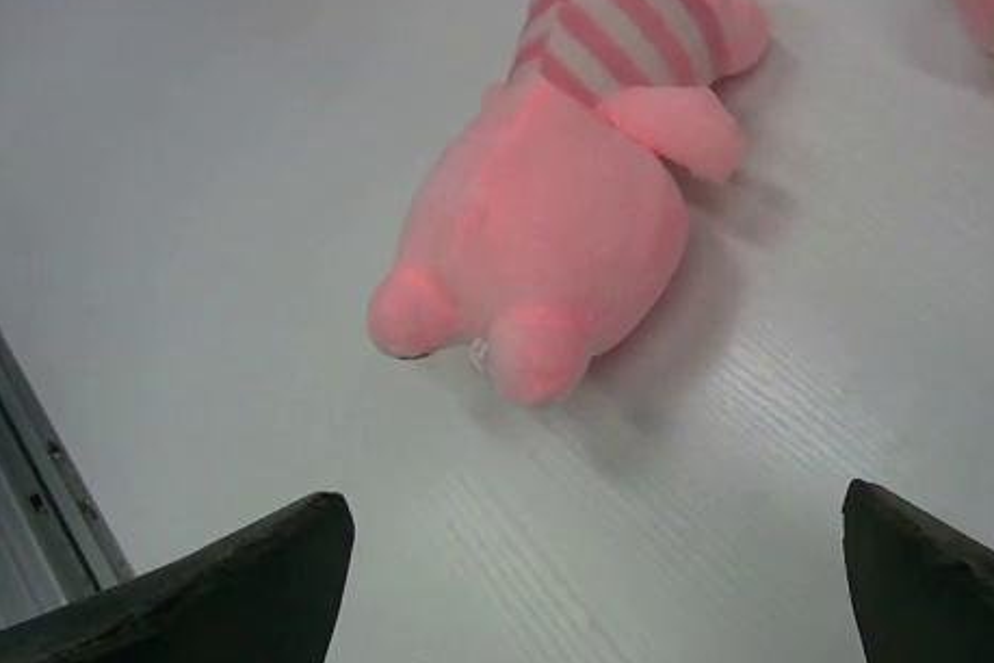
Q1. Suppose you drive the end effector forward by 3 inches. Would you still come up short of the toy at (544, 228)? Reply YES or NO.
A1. YES

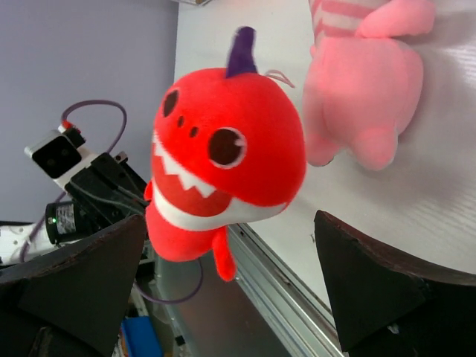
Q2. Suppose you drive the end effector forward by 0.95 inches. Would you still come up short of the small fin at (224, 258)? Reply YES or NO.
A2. NO

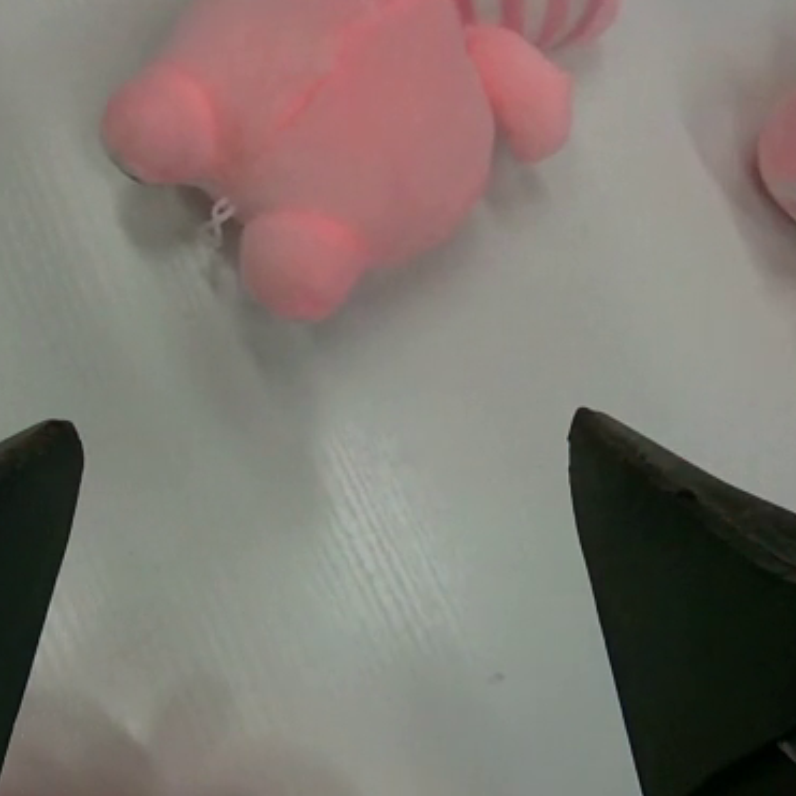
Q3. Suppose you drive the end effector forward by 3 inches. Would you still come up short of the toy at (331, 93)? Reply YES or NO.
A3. YES

